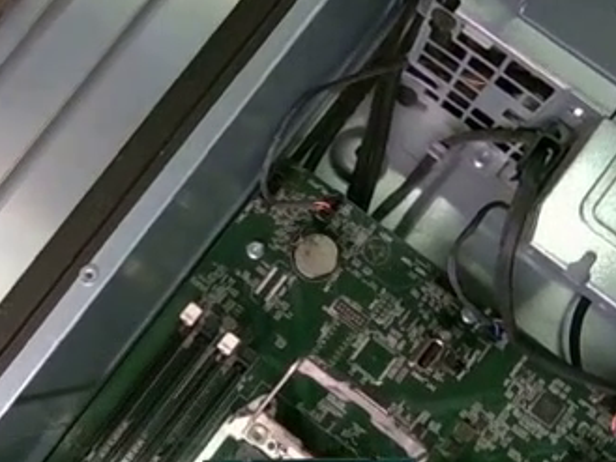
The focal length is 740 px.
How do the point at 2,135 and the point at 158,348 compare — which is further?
the point at 2,135

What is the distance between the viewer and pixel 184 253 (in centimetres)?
31.2

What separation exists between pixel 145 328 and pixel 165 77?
126 millimetres

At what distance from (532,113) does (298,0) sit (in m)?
0.138

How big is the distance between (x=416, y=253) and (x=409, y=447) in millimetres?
87

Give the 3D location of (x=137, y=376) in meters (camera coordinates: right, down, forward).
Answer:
(-0.077, 0.066, 0.327)

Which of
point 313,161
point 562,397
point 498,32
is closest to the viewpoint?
point 498,32

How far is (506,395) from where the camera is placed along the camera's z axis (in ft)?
1.086

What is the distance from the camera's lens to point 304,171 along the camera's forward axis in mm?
344

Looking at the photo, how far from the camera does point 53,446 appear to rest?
1.057 ft

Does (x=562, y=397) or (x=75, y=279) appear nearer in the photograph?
(x=75, y=279)

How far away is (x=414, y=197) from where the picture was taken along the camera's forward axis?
359 mm

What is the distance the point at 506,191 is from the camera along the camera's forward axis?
0.359 meters

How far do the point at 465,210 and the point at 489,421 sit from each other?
99 millimetres

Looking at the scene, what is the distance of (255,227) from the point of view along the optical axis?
1.113 feet

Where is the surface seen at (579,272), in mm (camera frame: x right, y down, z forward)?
(93, 14, 258)

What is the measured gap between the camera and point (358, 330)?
333 mm

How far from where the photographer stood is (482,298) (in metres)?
0.340

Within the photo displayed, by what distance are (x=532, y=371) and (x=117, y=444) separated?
18.8 centimetres

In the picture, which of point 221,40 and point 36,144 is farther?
point 36,144

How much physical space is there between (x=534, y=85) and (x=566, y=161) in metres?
0.033

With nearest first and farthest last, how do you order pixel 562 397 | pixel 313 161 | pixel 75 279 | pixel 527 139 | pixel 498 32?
pixel 75 279, pixel 498 32, pixel 527 139, pixel 562 397, pixel 313 161

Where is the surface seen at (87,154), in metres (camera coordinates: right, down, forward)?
(-0.109, -0.038, 0.362)
